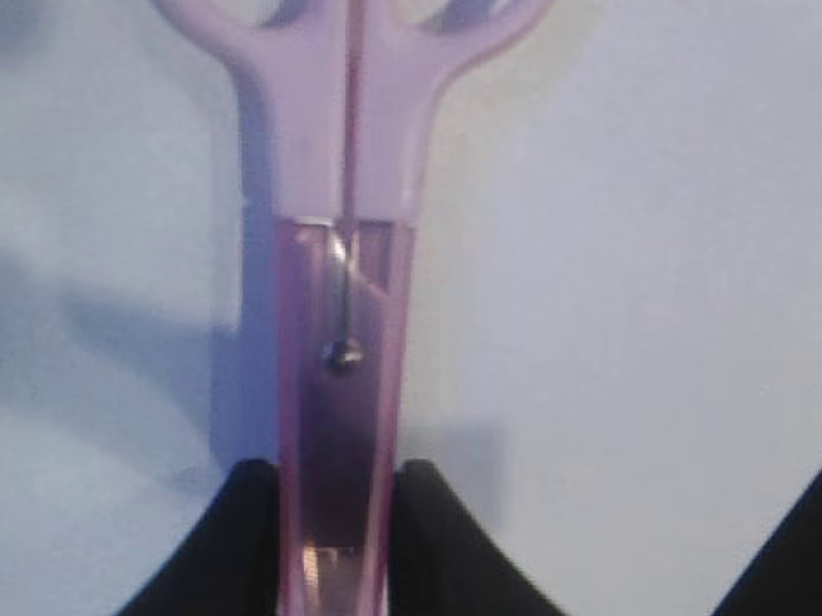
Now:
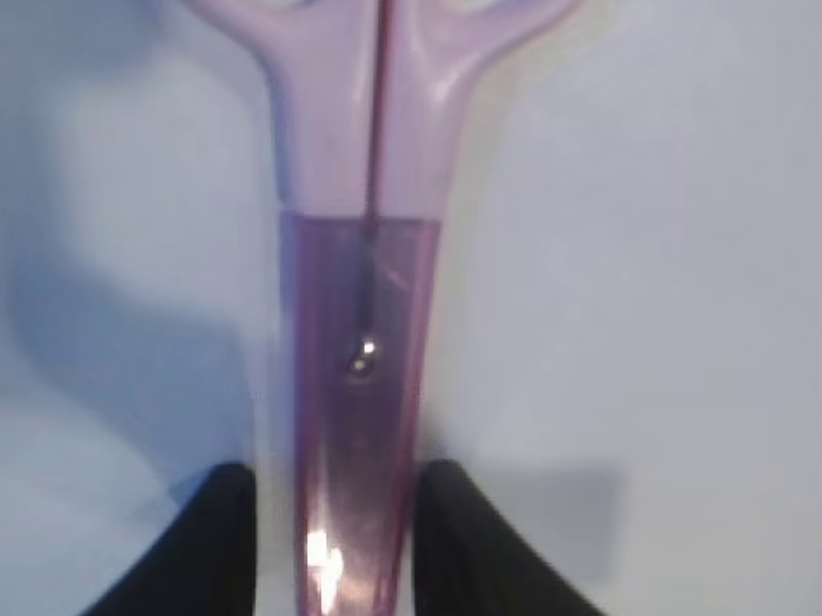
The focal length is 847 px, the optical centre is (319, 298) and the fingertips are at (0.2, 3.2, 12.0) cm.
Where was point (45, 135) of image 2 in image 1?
[36, 142]
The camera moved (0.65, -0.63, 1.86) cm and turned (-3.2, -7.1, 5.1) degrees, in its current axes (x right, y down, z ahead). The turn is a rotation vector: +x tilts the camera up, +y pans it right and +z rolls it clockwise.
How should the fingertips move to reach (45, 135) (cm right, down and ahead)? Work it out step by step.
Same point in image 1: (36, 142)
Lens distortion: small
With the camera's turn undone = (36, 142) rotated by (3.2, 7.1, -5.1) degrees = (132, 119)
Disparity in x = 132 − 45 = 87 px
Pixels from centre = 132 − 319 = -187 px
Depth = (focal length × move right − pixels from centre × move ahead) ÷ disparity = (847 × 0.65 − (-187) × 1.86) ÷ 87 = (550.55 − (-347.82)) ÷ 87 = 898.37 ÷ 87 = 10.3 cm
Right of the camera = (x − centre x) × depth ÷ focal length = (45 − 319) × 10.3 ÷ 847 = -3.3 cm
Down from the camera = (y − centre y) × depth ÷ focal length = (135 − 298) × 10.3 ÷ 847 = -2.0 cm
From the fingertips = (right, down, depth) − fingertips = (-3.3, -2.0, 10.3) − (0.2, 3.2, 12.0) = (-3.5, -5.2, -1.7) cm
Between the fingers? no
